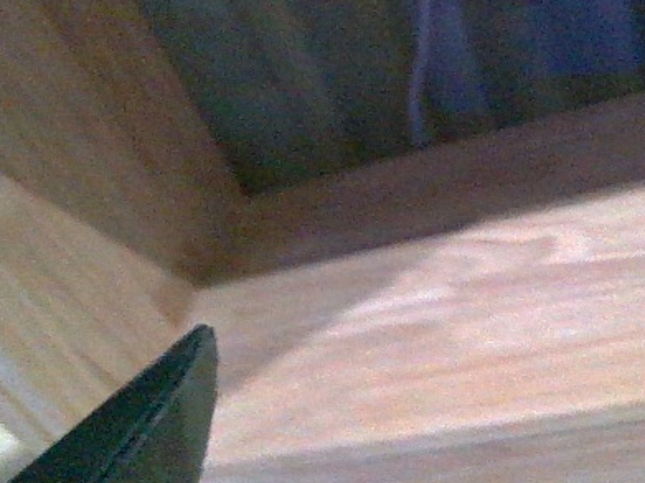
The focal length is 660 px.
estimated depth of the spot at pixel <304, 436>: 392 mm
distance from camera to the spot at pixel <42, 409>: 390 mm
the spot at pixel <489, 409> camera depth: 350 mm
